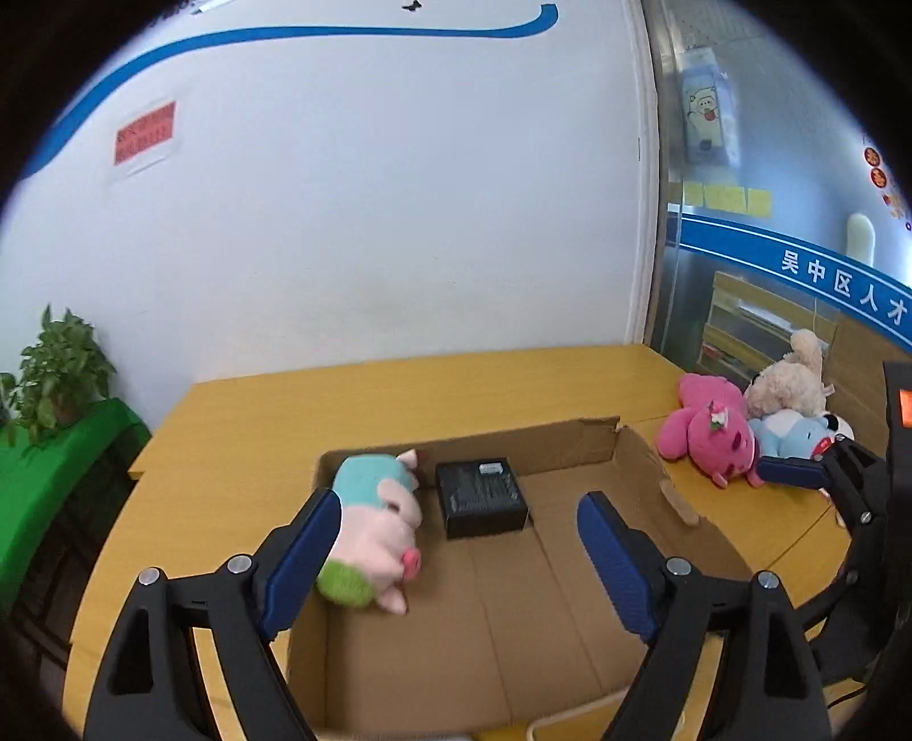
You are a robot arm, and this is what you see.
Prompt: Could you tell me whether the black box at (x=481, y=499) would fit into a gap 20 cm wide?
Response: yes

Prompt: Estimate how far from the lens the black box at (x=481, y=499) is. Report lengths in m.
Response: 0.40 m

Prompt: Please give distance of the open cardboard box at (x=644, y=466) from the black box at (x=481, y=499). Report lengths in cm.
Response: 24 cm

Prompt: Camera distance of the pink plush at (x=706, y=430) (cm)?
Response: 46 cm

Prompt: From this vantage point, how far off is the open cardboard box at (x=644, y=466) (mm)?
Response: 433 mm

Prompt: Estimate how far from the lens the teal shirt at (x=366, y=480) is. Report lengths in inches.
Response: 14 in

